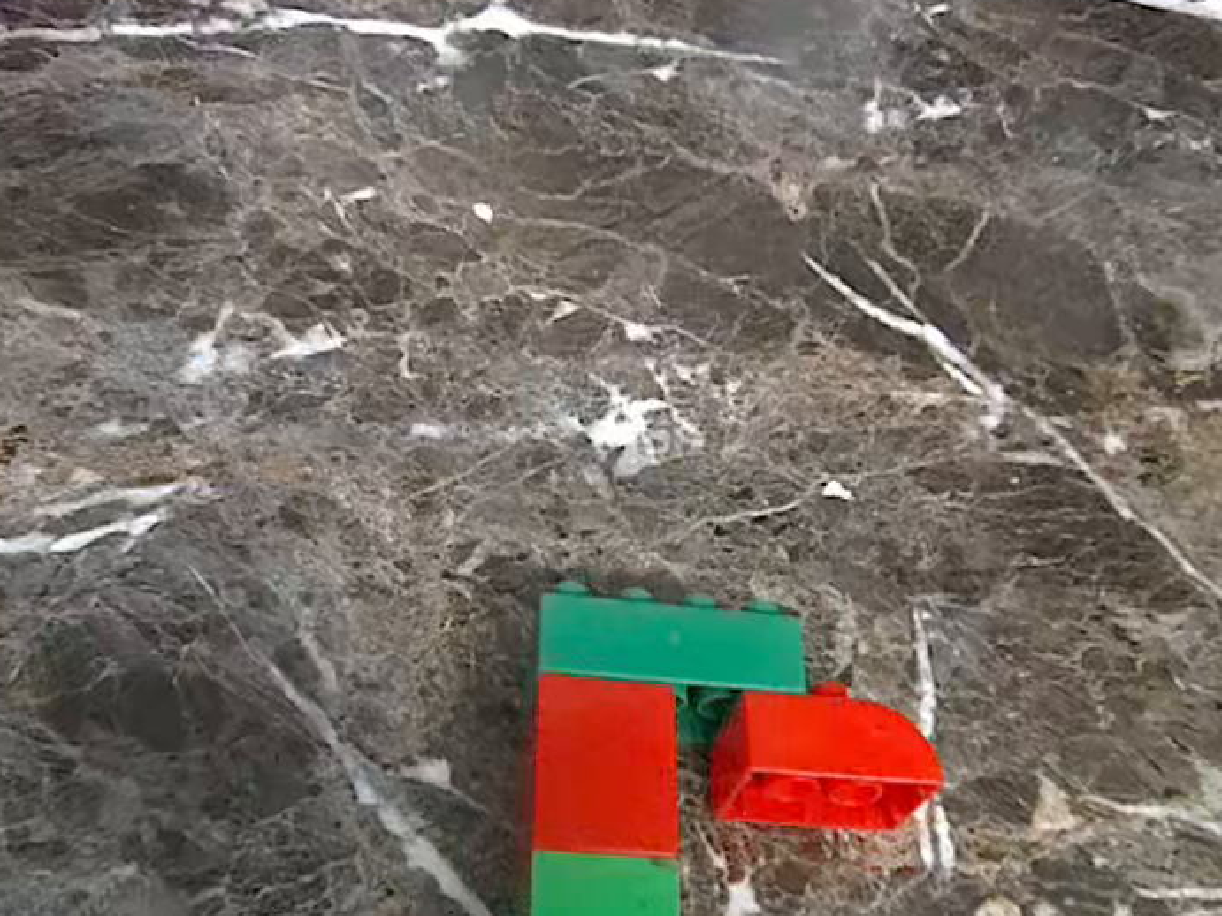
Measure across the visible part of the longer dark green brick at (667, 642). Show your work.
True span ~ 6.3 cm
Edge pixels: (538, 629), (804, 656)
Apparent span = sqrt((804 - 538)**2 + (656 - 629)**2) = 267 px
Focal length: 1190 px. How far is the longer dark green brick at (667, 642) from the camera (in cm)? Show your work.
Depth = focal length * true span / apparent span = 1190 * 6.3 / 267 = 28.1 cm
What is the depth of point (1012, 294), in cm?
40.3
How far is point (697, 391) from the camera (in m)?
0.35
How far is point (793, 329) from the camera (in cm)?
37.5
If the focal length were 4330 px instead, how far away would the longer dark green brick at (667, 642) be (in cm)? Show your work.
Depth = focal length * true span / apparent span = 4330 * 6.3 / 267 = 102.2 cm
